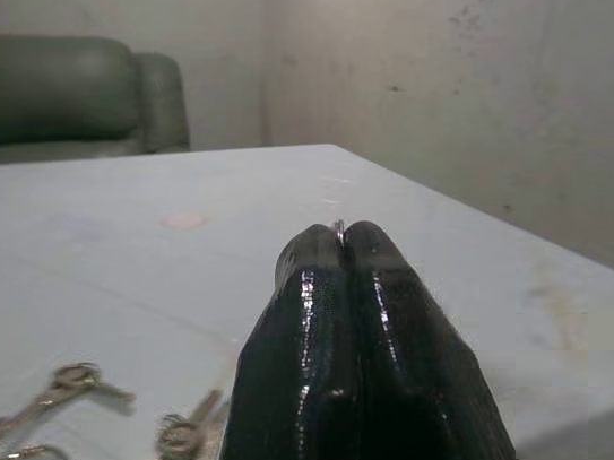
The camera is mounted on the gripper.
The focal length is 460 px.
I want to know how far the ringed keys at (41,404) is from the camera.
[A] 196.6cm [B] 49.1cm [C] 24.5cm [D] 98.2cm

C

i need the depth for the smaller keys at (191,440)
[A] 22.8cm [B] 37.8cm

A

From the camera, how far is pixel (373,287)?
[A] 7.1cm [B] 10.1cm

A

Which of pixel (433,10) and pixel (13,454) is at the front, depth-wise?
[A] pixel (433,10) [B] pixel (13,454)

B

